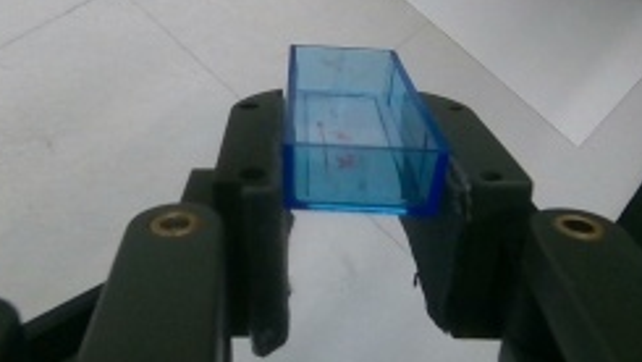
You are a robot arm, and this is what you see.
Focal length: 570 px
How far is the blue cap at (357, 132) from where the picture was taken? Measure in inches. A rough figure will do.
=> ~4 in
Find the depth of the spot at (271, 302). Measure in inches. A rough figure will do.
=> ~3 in
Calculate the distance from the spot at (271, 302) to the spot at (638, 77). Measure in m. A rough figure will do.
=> ~0.23 m
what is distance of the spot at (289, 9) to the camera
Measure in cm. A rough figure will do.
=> ~23 cm
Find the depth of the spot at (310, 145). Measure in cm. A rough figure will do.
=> ~9 cm
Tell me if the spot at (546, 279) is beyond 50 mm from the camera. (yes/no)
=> Yes
